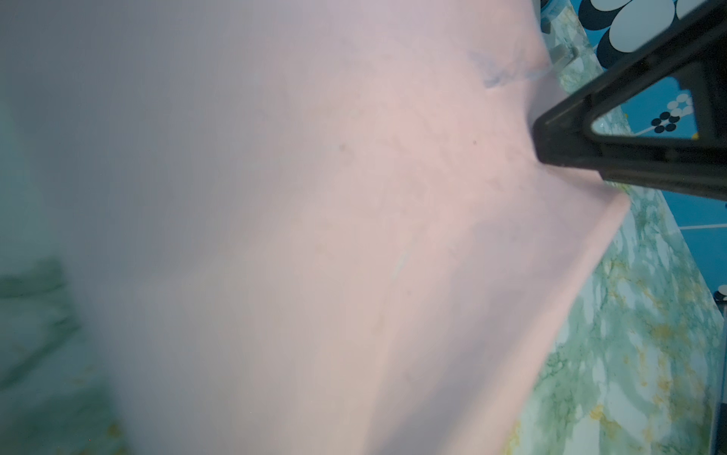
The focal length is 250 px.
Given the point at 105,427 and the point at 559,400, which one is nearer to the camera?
the point at 105,427

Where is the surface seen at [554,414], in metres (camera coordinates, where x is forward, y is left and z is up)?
(0.161, -0.110, -0.121)

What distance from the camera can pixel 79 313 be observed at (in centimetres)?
7.7

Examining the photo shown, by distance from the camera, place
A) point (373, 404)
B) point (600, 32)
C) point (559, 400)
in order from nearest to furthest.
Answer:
1. point (373, 404)
2. point (559, 400)
3. point (600, 32)

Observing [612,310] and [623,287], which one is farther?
[623,287]

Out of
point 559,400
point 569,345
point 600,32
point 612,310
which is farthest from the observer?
point 600,32

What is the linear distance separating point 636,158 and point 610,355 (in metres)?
0.216

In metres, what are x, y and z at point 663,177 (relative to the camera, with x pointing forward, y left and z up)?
(0.075, -0.084, 0.009)

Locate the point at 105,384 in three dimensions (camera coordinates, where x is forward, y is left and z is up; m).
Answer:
(0.075, 0.081, -0.048)

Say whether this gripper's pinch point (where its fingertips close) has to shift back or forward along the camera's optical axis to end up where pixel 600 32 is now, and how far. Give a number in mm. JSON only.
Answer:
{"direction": "forward", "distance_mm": 371}

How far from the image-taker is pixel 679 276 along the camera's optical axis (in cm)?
34.6

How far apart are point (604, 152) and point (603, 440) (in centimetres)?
21.1

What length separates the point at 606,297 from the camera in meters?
0.233

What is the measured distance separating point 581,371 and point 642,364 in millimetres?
104

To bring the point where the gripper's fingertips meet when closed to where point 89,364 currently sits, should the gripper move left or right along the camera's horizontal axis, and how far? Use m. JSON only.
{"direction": "left", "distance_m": 0.085}

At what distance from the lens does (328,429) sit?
2.70 inches

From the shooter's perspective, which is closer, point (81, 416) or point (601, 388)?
point (81, 416)

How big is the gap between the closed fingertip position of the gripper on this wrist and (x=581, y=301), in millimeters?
205

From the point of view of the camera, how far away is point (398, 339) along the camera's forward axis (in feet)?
0.265

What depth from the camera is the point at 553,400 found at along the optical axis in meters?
0.163

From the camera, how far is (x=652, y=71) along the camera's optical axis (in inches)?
2.83

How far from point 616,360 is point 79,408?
32.2 centimetres

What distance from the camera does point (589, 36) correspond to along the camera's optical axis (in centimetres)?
47.7

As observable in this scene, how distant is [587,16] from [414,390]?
0.675m

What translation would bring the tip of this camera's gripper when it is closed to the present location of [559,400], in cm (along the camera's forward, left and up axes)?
(7.2, -11.8, -6.5)

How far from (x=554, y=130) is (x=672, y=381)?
0.342 metres

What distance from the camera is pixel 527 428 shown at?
14.7 cm
